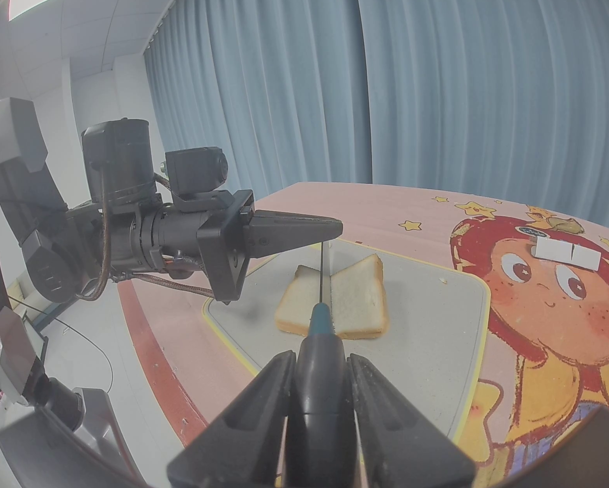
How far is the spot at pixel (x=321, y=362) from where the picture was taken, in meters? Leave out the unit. 0.074
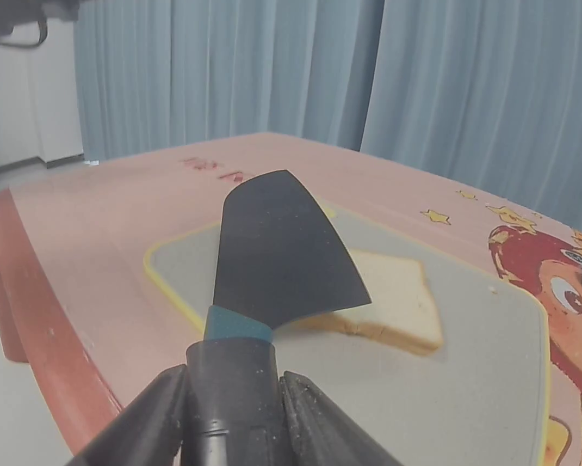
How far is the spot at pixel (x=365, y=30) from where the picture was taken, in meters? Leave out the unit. 0.874
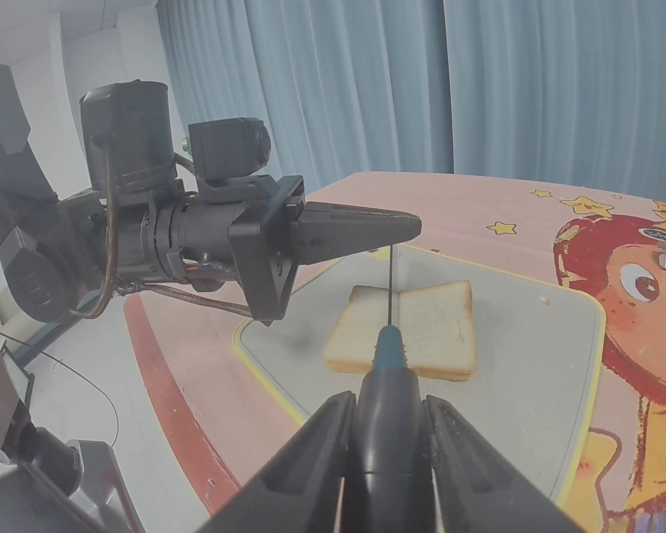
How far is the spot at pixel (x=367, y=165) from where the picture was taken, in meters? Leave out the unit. 1.289
